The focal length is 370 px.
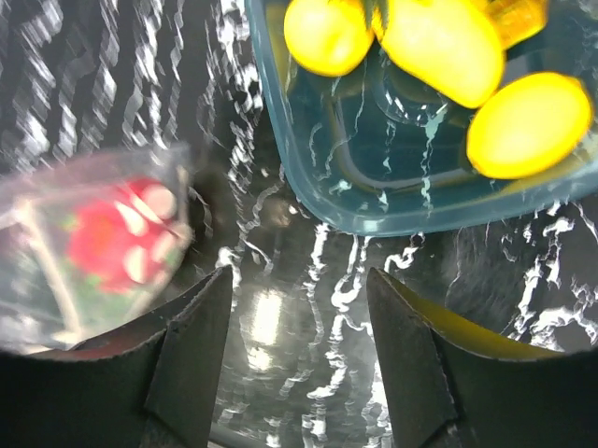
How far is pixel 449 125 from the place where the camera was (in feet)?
1.066

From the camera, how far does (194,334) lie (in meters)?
0.098

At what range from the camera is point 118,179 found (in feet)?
1.099

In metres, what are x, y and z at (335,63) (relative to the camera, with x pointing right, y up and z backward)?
(0.028, 0.140, -0.308)

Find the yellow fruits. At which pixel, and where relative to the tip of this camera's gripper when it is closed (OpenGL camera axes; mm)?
(523, 126), offset (157, 91, -105)

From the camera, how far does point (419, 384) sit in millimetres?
85

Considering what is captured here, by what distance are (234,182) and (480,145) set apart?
0.237 metres

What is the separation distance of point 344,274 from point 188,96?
25.7 centimetres

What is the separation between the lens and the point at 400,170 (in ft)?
1.114

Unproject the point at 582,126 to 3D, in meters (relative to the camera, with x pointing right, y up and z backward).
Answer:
(0.191, 0.070, -0.247)

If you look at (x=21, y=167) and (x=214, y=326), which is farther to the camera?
(x=21, y=167)

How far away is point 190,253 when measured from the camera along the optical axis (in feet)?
1.347

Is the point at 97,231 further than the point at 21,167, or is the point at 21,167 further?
the point at 21,167

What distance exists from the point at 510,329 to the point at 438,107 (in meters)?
0.206

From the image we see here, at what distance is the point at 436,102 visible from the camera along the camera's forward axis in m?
0.327

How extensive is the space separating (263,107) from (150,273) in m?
0.197

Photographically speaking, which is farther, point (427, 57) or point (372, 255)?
point (372, 255)

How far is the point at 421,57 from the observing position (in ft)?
0.885
